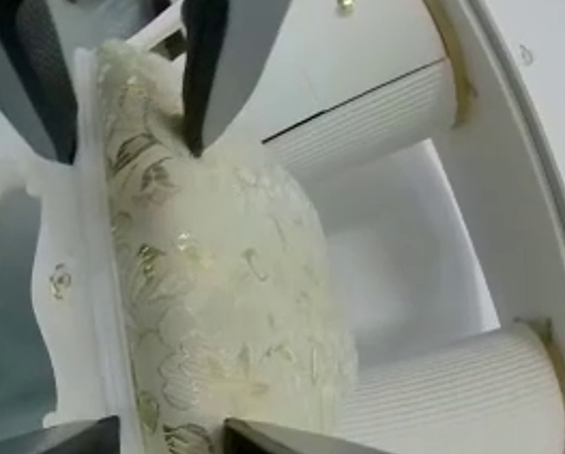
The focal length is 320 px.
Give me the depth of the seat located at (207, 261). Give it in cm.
11.9 centimetres
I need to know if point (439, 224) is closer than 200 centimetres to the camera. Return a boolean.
True
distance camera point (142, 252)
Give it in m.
0.109 metres
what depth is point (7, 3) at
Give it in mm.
59 millimetres
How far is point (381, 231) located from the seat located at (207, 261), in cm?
96.4 centimetres
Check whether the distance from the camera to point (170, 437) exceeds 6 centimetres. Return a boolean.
True
